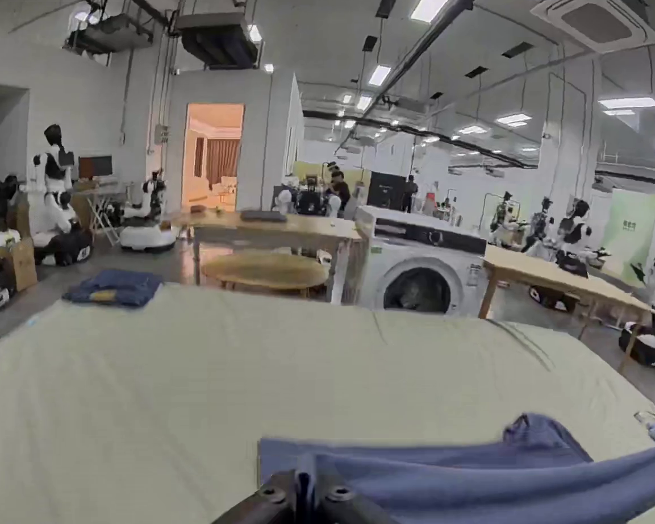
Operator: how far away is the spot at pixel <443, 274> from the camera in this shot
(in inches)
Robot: 59.4 in
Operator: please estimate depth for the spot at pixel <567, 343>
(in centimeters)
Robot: 105.4 cm
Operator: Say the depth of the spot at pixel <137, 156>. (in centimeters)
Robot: 501.7 cm
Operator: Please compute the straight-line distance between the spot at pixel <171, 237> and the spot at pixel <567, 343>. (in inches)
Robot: 151.8 in
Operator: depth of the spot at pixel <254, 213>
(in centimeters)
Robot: 170.3 cm
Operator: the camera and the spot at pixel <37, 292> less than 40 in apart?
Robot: no
